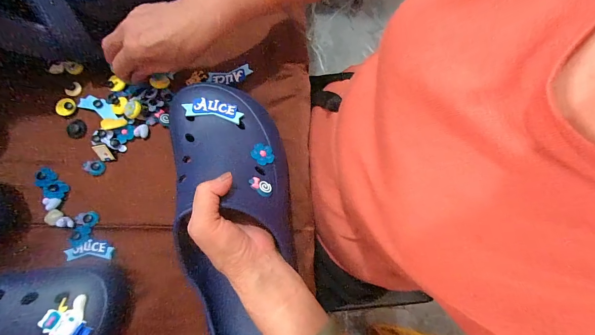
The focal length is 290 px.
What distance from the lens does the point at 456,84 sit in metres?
0.182

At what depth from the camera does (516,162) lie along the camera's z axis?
15.9 centimetres

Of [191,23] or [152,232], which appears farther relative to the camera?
[152,232]

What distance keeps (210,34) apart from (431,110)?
9.20 inches

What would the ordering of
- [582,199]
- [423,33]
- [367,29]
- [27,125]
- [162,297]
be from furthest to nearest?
1. [367,29]
2. [27,125]
3. [162,297]
4. [423,33]
5. [582,199]

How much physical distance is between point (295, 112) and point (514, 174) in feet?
0.871

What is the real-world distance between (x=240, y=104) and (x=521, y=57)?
25.0 cm

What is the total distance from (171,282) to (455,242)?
0.302 meters

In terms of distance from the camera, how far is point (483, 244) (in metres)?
0.173

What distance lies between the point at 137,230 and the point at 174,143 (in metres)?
0.124

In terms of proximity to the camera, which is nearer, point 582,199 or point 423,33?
point 582,199

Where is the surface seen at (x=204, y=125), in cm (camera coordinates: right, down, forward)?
(-10.1, -4.6, 31.3)

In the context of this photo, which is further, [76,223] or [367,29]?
[367,29]

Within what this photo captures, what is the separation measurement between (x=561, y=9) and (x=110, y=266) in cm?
44.8

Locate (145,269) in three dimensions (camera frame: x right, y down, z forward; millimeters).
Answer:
(-179, 120, 336)

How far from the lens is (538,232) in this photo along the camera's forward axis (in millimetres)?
152

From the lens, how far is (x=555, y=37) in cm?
15.0

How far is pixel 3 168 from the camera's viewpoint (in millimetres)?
360

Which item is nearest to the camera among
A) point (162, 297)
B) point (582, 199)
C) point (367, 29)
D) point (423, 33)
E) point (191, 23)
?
point (582, 199)

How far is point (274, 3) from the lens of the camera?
319mm

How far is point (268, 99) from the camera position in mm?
375

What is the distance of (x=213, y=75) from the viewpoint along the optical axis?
0.390 metres

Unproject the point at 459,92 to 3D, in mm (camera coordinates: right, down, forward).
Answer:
(102, -47, 180)
